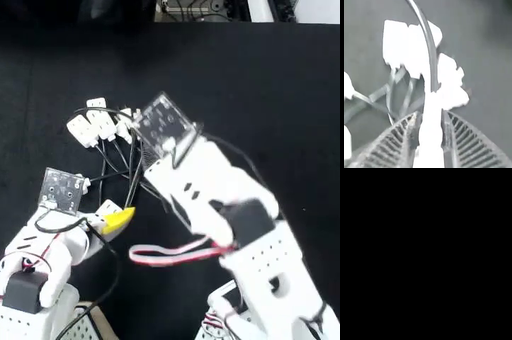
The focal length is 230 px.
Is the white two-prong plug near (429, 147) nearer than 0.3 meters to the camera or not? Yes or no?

yes

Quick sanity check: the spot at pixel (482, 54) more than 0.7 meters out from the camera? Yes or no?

no

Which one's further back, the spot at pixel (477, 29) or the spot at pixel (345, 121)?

spot at pixel (477, 29)

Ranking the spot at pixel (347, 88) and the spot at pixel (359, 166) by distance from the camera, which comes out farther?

spot at pixel (347, 88)

